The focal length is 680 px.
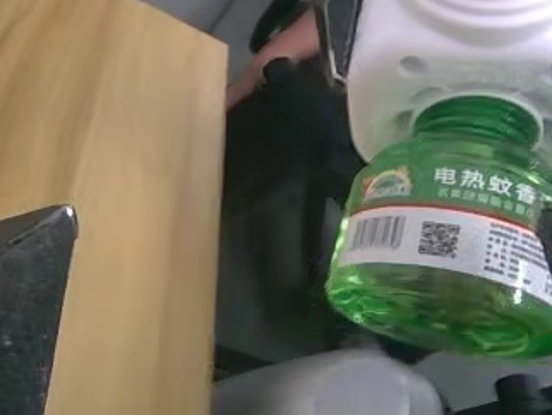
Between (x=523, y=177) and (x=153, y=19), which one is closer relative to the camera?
(x=523, y=177)

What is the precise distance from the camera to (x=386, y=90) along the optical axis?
0.419 feet

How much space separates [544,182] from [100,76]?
40.0cm

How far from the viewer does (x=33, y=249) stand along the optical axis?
8.5 cm

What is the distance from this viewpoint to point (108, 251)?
38.7 cm

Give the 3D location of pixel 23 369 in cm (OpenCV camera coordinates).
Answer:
(-2.9, 1.9, 7.9)

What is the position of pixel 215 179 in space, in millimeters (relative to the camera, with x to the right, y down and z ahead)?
(-43, -20, 469)

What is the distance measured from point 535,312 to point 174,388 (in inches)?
10.93

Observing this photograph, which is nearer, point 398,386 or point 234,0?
point 398,386

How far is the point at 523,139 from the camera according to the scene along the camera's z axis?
124mm

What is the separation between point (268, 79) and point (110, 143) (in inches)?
17.73

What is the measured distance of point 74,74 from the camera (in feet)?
1.50

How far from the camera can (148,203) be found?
423 millimetres

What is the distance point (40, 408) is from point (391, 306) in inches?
2.41

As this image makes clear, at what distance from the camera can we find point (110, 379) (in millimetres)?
343

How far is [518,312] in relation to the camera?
111 mm

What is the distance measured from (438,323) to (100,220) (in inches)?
12.04

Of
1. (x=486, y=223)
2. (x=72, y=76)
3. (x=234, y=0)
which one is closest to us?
(x=486, y=223)

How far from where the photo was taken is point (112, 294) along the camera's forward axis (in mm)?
372

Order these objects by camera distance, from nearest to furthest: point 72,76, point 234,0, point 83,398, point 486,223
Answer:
point 486,223 → point 83,398 → point 72,76 → point 234,0

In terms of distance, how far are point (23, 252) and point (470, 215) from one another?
7.1 cm

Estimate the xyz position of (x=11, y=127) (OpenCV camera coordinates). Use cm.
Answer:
(-16.0, -4.8, 40.1)

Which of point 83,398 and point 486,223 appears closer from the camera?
point 486,223
